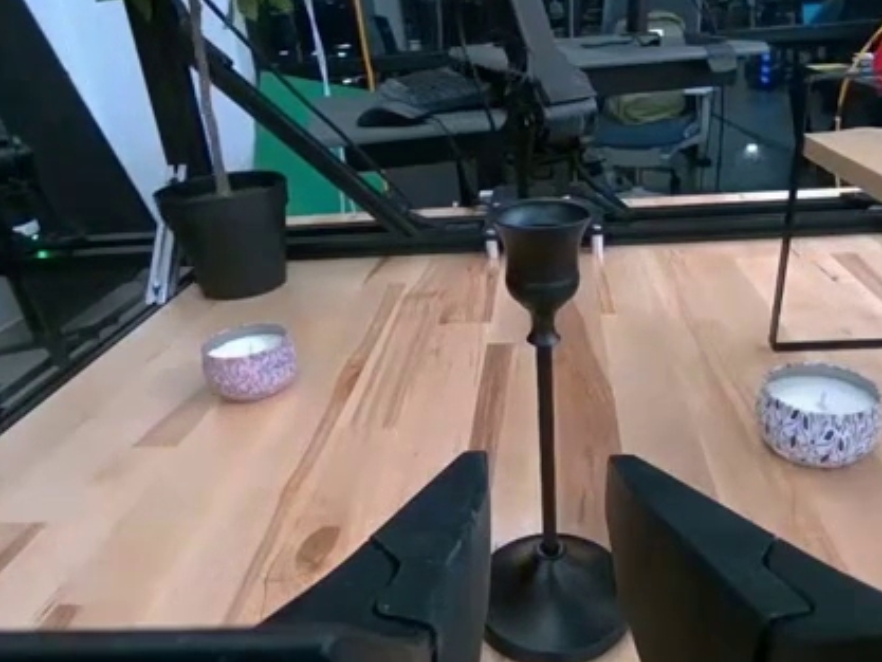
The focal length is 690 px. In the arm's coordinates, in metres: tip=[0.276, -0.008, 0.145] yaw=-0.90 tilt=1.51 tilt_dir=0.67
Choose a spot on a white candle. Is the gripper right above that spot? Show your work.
White candle: pixel (813, 392)
Spot straight below the gripper: below the image
Error right in the image: about 0.154 m
Error up in the image: about 0.241 m
Image right, in the arm's axes = (cos(yaw), sin(yaw)) = (cos(-0.90), sin(-0.90)) = (0.622, -0.783)
Image up, in the arm's axes = (-sin(yaw), cos(yaw)) = (0.783, 0.622)
Move = error right * image right + error up * image up = 0.154 * (0.622, -0.783) + 0.241 * (0.783, 0.622) = (0.284, 0.029) m
Goal = tip + move = (0.276, -0.008) + (0.284, 0.029) = (0.560, 0.021) m
Distance to move = sqrt(0.284^2 + 0.029^2) = 0.285 m
Lined up (within 0.02 m)? 0.285 >= 0.02, so no
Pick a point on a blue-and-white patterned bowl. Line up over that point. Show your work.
Blue-and-white patterned bowl: pixel (823, 440)
Spot straight below the gripper: below the image
Error right in the image: about 0.147 m
Error up in the image: about 0.208 m
Image right, in the arm's axes = (cos(yaw), sin(yaw)) = (cos(-0.90), sin(-0.90)) = (0.622, -0.783)
Image up, in the arm's axes = (-sin(yaw), cos(yaw)) = (0.783, 0.622)
Move = error right * image right + error up * image up = 0.147 * (0.622, -0.783) + 0.208 * (0.783, 0.622) = (0.254, 0.014) m
Goal = tip + move = (0.276, -0.008) + (0.254, 0.014) = (0.530, 0.006) m
Distance to move = sqrt(0.254^2 + 0.014^2) = 0.254 m
Lined up already (within 0.02 m)? 0.254 >= 0.02, so no
